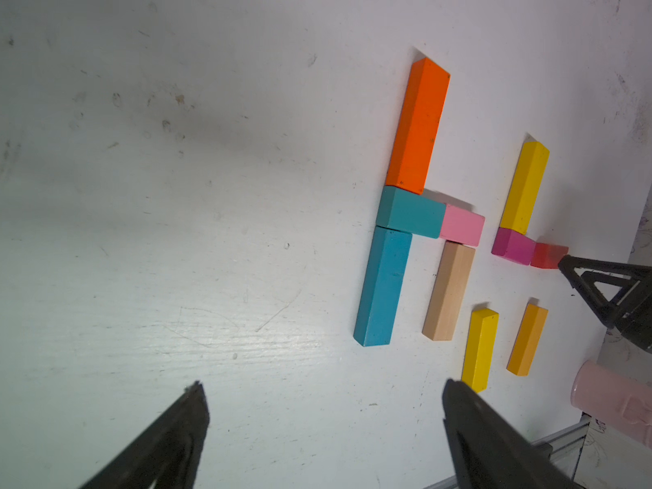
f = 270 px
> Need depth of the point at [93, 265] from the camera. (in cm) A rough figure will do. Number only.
14
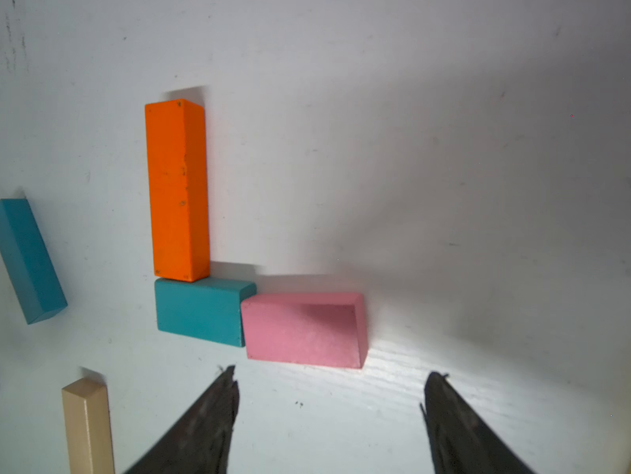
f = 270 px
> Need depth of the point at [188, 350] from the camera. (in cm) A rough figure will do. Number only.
17
